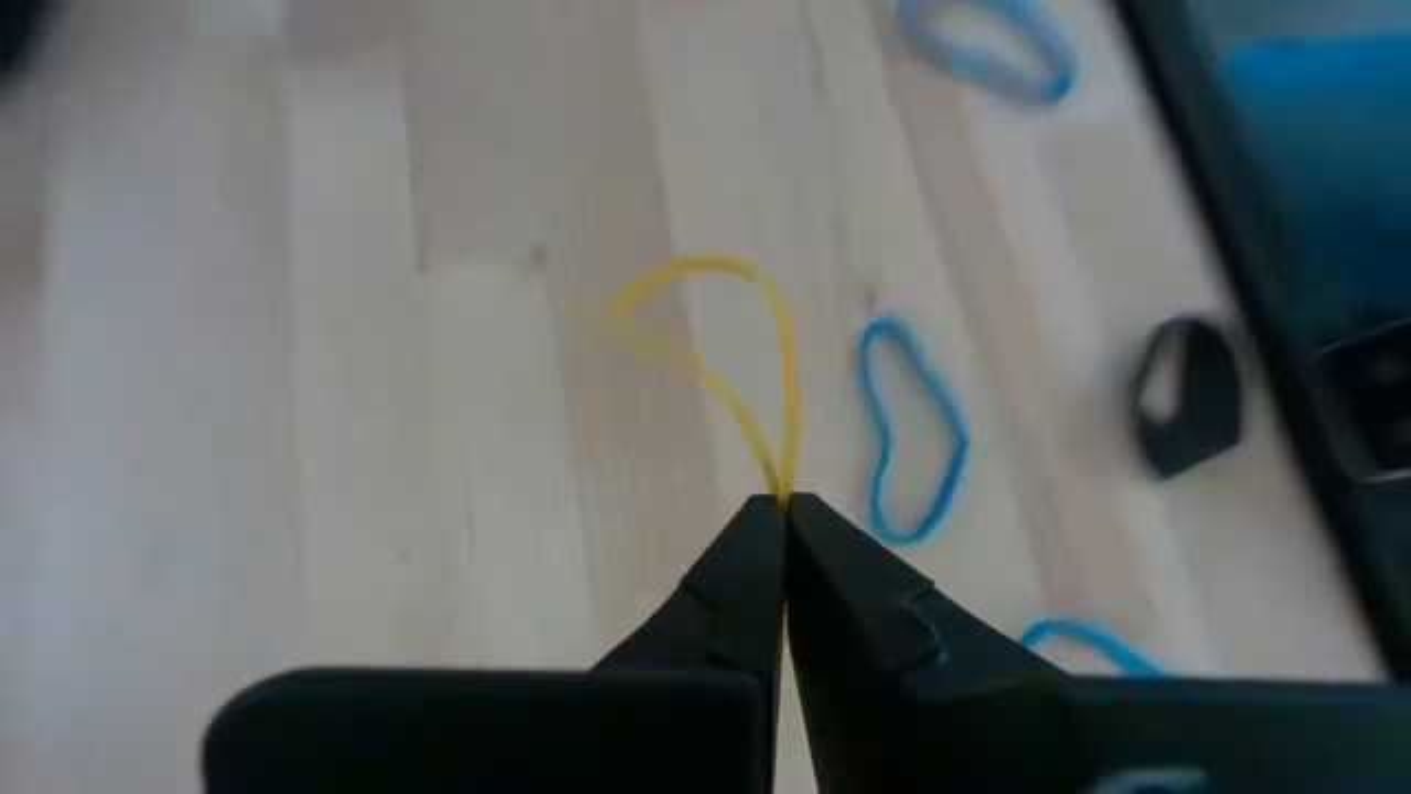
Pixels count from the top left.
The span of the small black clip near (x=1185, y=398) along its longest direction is 5 cm.
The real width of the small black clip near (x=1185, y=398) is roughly 3 cm.
